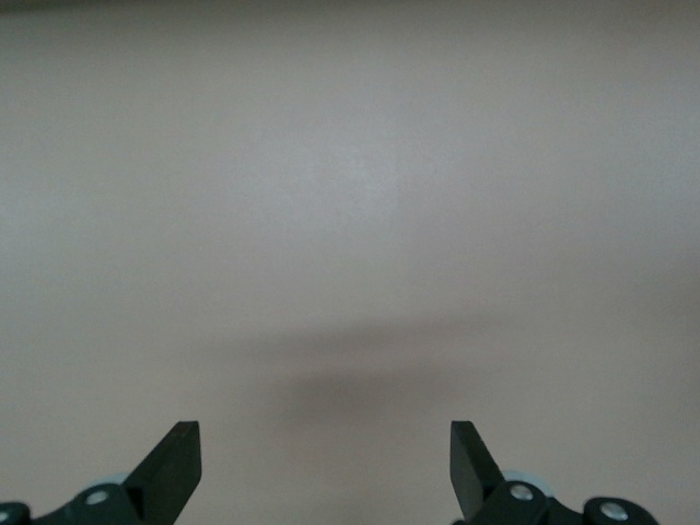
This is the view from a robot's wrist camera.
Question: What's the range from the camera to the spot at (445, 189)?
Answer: about 557 mm

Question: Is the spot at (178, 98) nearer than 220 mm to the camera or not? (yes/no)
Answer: no

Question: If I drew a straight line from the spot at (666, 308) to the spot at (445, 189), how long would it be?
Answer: about 342 mm

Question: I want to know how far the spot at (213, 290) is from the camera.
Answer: about 570 mm

